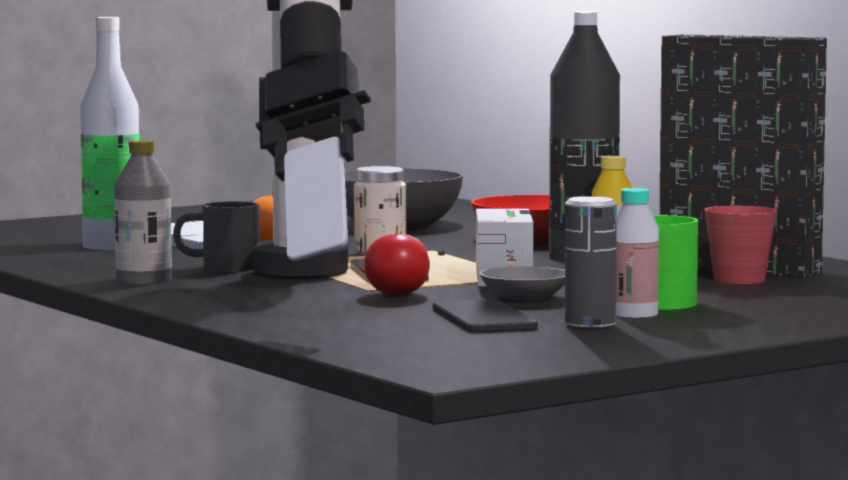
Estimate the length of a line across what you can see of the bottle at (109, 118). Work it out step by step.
True size: about 30.2 cm
Opposite edges: (109, 17), (109, 249)
Size in pixels = 249 - 17 = 232 px
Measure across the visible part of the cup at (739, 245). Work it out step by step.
True size: about 7.1 cm
Opposite edges: (709, 245), (770, 245)
Size in pixels = 770 - 709 = 61 px
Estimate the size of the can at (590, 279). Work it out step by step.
True size: about 13.7 cm
Opposite edges: (590, 197), (590, 329)
Size in pixels = 329 - 197 = 132 px
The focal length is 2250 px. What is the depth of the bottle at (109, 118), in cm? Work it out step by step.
Depth = focal length * true size / size in pixels = 2250 * 30.2 / 232 = 292.9 cm
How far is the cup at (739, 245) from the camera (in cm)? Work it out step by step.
Depth = focal length * true size / size in pixels = 2250 * 7.1 / 61 = 261.9 cm
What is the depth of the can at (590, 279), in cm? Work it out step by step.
Depth = focal length * true size / size in pixels = 2250 * 13.7 / 132 = 233.5 cm
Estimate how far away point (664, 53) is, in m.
2.747
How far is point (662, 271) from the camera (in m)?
2.449
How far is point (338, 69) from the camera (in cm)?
243.3
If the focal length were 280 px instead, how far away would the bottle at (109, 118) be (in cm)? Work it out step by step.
Depth = focal length * true size / size in pixels = 280 * 30.2 / 232 = 36.4 cm
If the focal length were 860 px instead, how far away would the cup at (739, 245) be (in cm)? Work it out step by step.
Depth = focal length * true size / size in pixels = 860 * 7.1 / 61 = 100.1 cm
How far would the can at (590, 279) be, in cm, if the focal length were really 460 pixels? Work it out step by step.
Depth = focal length * true size / size in pixels = 460 * 13.7 / 132 = 47.7 cm
